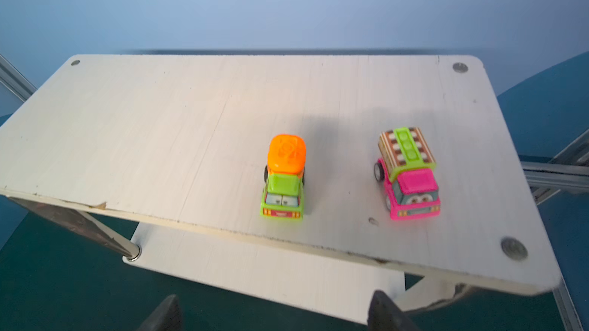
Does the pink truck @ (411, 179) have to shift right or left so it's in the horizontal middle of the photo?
left
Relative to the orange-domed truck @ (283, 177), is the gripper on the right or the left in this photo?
left
